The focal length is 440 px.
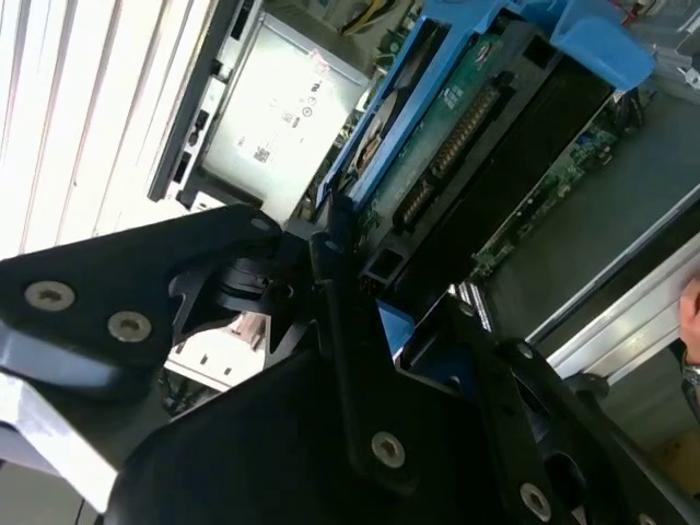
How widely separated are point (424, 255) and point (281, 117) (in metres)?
0.215

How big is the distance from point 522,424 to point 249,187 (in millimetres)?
282

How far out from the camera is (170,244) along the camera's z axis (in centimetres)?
9.1

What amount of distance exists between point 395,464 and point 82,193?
0.571 m

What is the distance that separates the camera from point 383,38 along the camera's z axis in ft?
1.319

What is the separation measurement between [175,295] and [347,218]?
71 mm

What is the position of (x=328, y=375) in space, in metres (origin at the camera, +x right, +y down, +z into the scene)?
(-0.004, 0.022, 0.080)

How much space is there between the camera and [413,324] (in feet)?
0.428

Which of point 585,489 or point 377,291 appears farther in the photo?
point 377,291

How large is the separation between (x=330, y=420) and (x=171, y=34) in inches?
18.08

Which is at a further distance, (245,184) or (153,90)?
(153,90)

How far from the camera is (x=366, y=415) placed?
2.78 inches

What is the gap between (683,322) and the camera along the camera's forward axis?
547 millimetres

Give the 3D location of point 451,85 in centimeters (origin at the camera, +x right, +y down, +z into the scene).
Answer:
(3.0, -5.0, 12.5)

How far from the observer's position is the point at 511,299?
1.490ft

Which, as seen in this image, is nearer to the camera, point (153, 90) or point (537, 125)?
point (537, 125)

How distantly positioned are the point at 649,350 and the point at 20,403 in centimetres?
72.4

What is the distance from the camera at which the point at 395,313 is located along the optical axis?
126mm

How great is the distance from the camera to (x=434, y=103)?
5.15 inches

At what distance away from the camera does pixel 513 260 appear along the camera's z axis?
0.496 meters

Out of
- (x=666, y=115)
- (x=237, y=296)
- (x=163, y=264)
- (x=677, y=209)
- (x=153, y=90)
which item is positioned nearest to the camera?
(x=163, y=264)

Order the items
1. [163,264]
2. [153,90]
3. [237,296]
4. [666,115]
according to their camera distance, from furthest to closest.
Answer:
1. [153,90]
2. [666,115]
3. [237,296]
4. [163,264]

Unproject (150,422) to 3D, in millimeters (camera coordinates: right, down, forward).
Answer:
(-31, 26, 67)
